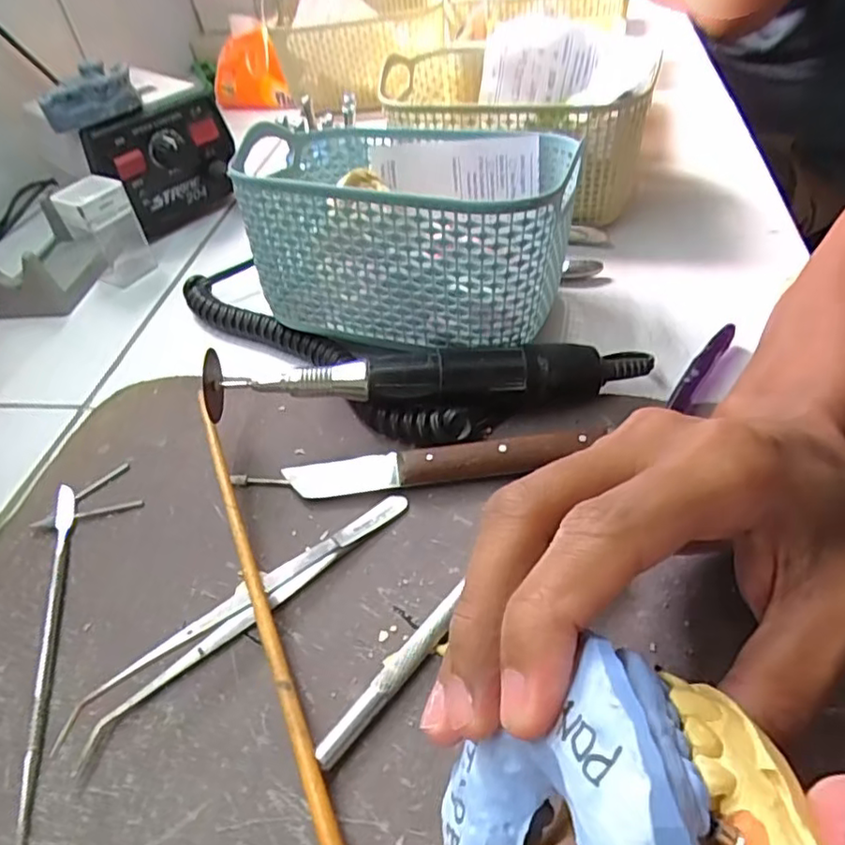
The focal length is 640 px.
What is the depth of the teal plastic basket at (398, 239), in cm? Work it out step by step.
Edges: (228, 174), (577, 190)
True size: about 18.7 cm
Size in the image = sqrt((577 - 228)^2 + (190 - 174)^2) = 349 px
Depth = focal length * true size / size in the image = 640 * 18.7 / 349 = 34.3 cm
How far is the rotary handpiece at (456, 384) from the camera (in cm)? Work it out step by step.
Edges: (202, 379), (646, 376)
True size: about 20.6 cm
Size in the image = sqrt((646 - 202)^2 + (379 - 376)^2) = 444 px
Depth = focal length * true size / size in the image = 640 * 20.6 / 444 = 29.7 cm
